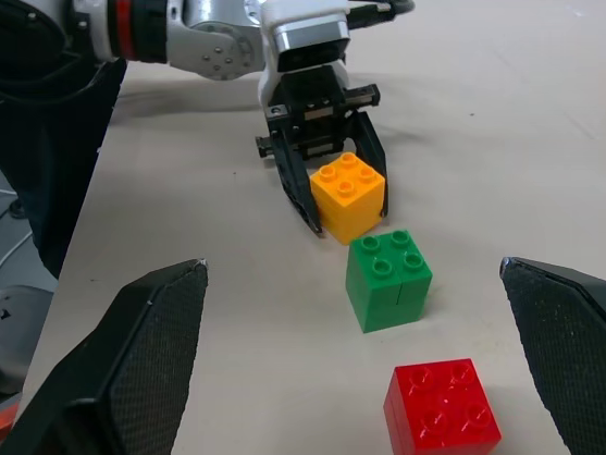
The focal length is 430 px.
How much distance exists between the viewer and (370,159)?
272mm

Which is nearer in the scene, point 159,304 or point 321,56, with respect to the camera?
point 159,304

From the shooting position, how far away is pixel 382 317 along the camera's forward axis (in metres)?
0.21

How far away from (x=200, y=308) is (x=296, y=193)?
0.551 feet

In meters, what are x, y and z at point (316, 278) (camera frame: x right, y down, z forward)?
(0.007, 0.028, 0.240)

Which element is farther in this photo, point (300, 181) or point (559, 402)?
point (300, 181)

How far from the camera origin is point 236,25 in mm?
291

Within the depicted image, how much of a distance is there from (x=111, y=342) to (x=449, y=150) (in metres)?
0.30

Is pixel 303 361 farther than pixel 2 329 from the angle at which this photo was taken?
No

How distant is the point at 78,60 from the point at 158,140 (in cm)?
7.7

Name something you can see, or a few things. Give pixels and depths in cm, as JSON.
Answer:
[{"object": "red cube", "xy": [443, 416], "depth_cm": 15.6}]

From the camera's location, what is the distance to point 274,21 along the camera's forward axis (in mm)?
232

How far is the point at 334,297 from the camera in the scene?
0.23 meters

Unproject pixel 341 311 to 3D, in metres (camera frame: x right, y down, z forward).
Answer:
(0.020, 0.044, 0.226)

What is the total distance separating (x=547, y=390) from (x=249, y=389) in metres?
0.14

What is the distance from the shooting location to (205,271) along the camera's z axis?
4.05 inches

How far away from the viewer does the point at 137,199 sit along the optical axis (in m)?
0.28

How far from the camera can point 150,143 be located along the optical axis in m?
0.33
